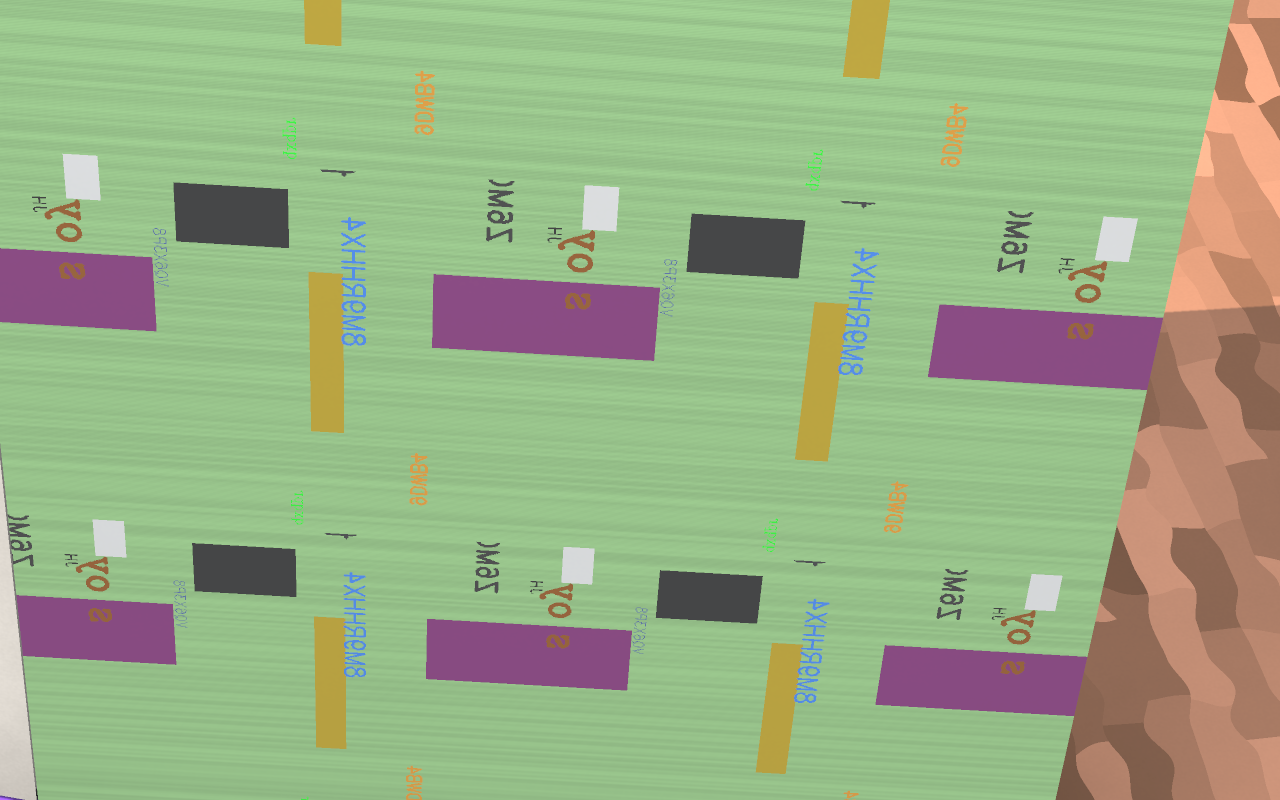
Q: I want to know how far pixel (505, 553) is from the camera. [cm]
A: 60.4 centimetres.
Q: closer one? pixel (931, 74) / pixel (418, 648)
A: Pixel (931, 74).
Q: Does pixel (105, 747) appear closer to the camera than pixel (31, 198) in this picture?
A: No.
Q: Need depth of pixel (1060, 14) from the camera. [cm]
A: 51.7 centimetres.
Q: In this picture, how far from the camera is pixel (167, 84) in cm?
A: 53.1 centimetres.
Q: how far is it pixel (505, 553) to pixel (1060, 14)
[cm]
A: 15.4 centimetres.
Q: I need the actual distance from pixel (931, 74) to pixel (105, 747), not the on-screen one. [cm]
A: 22.6 centimetres.
